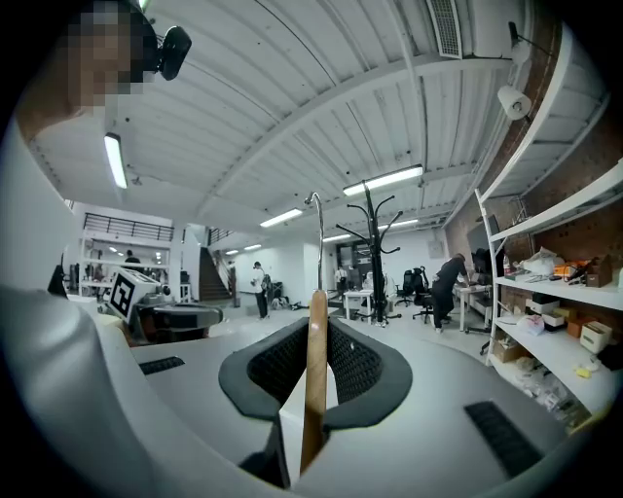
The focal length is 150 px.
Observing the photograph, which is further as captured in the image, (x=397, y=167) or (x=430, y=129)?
(x=397, y=167)

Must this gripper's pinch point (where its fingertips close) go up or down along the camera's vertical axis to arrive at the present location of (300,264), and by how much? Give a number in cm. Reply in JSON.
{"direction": "down", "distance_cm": 52.4}

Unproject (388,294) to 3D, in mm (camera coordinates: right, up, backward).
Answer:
(1586, -1040, -3022)

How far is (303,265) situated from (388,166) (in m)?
3.896

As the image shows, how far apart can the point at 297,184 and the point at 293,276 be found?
3.464 m

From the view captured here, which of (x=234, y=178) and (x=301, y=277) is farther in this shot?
(x=301, y=277)

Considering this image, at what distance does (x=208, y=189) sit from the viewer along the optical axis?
2.386 meters

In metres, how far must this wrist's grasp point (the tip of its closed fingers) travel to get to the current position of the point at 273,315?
4.690

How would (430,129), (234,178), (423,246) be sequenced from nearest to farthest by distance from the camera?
1. (430,129)
2. (234,178)
3. (423,246)

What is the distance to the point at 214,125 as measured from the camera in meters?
1.201

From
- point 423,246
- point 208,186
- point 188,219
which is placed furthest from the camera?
point 423,246

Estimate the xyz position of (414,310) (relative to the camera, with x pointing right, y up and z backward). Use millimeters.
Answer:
(2657, -1743, -3456)

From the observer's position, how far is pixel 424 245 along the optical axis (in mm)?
4728

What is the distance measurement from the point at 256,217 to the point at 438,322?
4.783m

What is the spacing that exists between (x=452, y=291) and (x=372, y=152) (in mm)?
2565

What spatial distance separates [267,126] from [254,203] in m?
2.072

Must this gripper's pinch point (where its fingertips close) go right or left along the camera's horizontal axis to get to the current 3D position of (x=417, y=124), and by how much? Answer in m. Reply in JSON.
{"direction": "right", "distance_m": 1.218}

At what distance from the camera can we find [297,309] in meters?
4.837

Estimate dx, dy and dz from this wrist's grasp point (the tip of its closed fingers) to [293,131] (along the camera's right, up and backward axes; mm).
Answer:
(-245, 1258, -1177)

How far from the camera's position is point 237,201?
2966mm

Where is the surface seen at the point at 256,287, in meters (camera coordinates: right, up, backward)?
(-1.663, -1.080, -3.750)

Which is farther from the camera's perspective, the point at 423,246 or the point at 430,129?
the point at 423,246

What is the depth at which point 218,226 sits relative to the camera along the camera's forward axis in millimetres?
3615

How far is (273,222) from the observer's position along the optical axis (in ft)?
10.609

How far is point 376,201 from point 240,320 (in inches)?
187.80

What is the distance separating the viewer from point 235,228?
13.088ft

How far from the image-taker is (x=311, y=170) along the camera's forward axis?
225.7 cm
